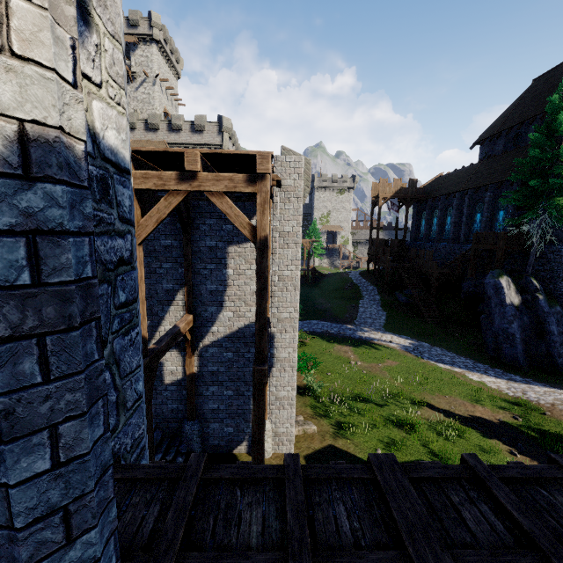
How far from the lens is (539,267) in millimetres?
21781

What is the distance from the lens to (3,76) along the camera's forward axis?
3.85 feet

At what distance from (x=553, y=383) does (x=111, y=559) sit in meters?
23.5

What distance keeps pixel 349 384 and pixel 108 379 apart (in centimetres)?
1552

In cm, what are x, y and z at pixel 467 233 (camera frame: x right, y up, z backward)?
(2047, 527, -3097)

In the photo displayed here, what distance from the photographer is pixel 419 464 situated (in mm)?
3035

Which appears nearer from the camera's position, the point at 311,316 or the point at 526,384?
the point at 526,384

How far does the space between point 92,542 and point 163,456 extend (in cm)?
973

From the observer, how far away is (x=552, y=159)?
18391 millimetres

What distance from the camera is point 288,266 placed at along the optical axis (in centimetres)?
969

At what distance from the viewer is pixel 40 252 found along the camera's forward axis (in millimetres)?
1332

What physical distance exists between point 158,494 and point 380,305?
31.6 m

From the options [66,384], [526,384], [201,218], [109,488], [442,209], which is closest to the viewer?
[66,384]

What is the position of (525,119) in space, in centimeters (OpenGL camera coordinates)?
(2324, 1545, -2680)

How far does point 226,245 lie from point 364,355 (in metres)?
15.0

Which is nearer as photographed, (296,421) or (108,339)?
(108,339)

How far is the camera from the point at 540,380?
56.7 feet

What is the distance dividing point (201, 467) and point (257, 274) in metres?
3.57

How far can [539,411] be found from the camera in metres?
13.9

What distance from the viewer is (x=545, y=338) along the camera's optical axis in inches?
743

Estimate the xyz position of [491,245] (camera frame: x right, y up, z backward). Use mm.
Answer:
(17329, 2943, -23250)

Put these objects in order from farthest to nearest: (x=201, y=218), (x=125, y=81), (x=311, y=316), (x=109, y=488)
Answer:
(x=311, y=316) → (x=201, y=218) → (x=125, y=81) → (x=109, y=488)

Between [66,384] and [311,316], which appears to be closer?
[66,384]
